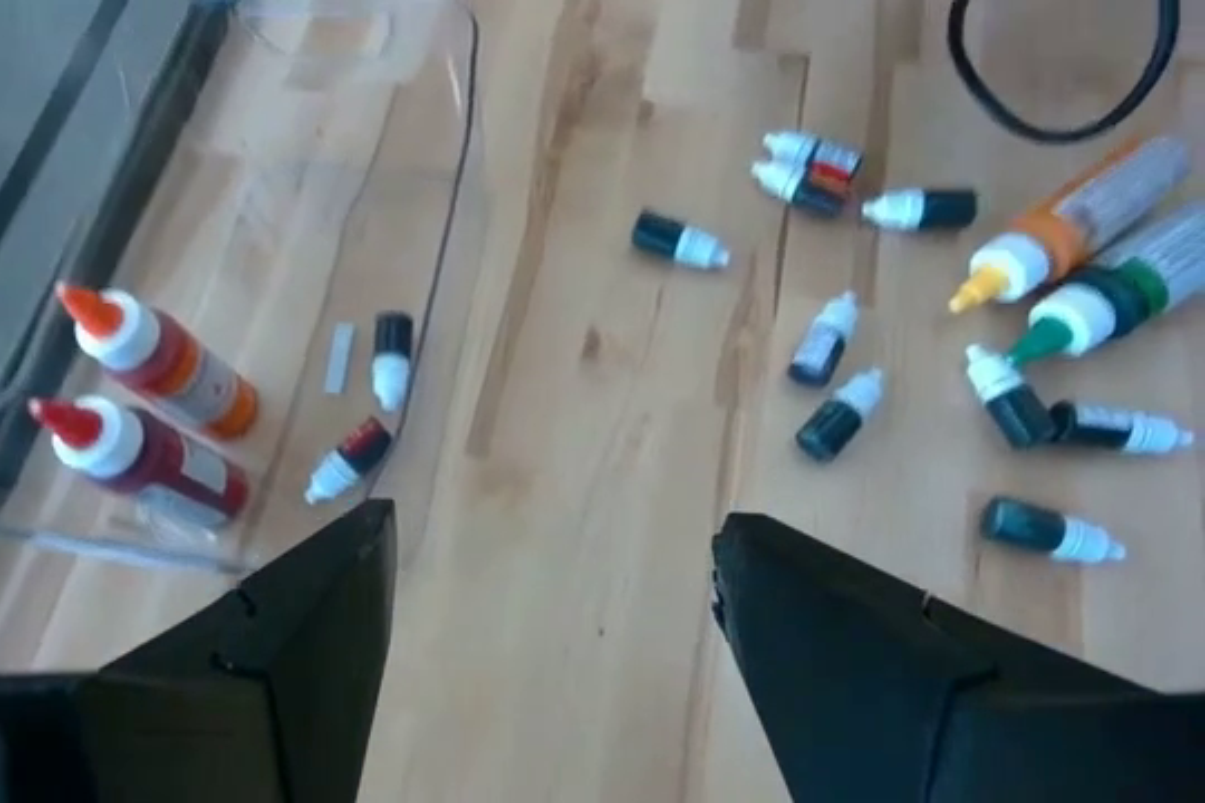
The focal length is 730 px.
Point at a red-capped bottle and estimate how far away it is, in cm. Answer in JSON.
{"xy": [117, 444], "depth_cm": 27.1}
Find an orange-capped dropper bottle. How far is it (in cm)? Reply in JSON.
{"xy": [146, 349], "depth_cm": 29.1}
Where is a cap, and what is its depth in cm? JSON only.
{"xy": [1043, 342], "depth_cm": 33.3}
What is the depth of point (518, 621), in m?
0.326
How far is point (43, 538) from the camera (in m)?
0.370
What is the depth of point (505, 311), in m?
0.391
